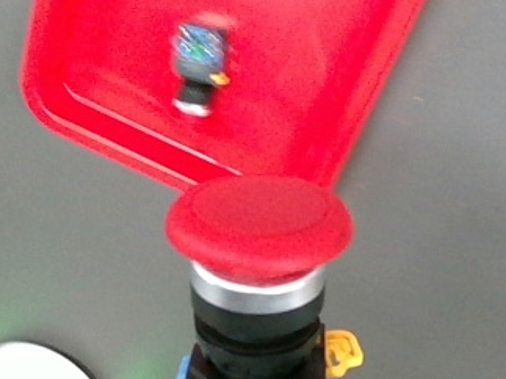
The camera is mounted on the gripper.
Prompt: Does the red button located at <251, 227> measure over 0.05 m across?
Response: no

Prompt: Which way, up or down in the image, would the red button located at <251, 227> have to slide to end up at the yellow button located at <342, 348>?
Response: down

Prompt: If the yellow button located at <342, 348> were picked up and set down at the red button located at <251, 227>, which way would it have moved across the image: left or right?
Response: left

